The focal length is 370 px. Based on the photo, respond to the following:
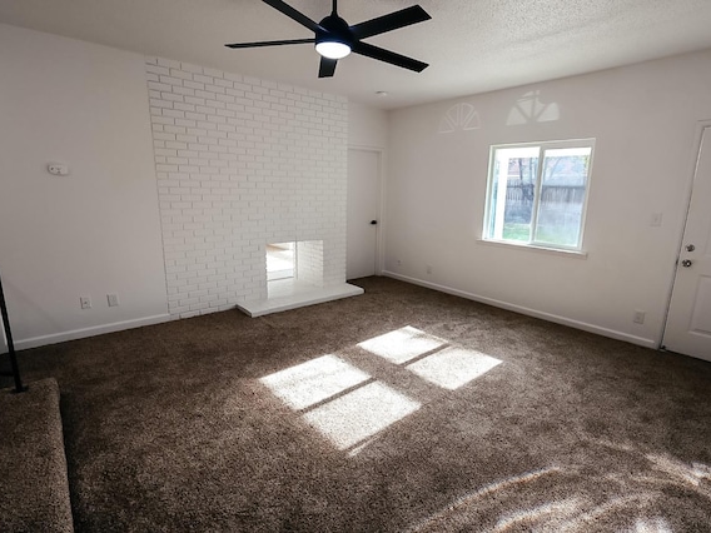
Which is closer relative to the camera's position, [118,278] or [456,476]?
[456,476]

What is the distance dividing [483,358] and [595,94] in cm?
286

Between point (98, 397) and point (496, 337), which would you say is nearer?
point (98, 397)

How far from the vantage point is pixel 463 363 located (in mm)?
3203

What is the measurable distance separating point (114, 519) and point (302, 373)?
1.51 meters

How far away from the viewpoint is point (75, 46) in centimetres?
322

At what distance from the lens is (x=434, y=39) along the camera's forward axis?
2.91 m

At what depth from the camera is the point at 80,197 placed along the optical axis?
3.42 m

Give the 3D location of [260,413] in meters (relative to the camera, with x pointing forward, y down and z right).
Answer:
(2.47, 0.99, -0.63)

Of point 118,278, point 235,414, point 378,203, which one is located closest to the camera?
point 235,414

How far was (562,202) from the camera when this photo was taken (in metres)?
4.06

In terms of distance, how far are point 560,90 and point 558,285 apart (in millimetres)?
2121

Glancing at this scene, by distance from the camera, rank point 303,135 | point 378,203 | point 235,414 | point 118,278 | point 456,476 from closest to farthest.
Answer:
point 456,476 < point 235,414 < point 118,278 < point 303,135 < point 378,203

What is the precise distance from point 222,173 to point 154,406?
2604mm

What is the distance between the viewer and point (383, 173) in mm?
5982

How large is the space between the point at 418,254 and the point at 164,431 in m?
4.23

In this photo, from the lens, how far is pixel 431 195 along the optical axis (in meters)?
5.36

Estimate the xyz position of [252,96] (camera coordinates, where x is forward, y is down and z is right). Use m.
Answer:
(4.23, -1.94, -1.18)

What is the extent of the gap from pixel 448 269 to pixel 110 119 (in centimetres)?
431

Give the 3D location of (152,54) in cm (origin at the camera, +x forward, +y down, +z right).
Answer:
(354, -202, -193)

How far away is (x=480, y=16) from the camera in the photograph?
8.27 ft

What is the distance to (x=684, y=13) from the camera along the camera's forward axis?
237 centimetres

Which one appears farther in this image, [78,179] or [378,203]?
[378,203]
